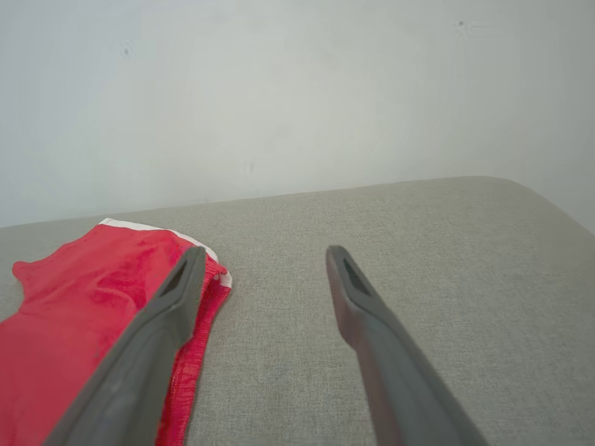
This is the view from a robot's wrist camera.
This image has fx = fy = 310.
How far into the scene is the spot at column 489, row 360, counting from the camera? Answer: 222 millimeters
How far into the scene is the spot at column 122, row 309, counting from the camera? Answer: 269 millimeters
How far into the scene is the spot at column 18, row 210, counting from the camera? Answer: 690 millimeters
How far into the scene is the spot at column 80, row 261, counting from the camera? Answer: 342 millimeters
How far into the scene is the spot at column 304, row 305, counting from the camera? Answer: 274 millimeters
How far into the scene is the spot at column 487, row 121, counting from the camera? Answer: 563 millimeters
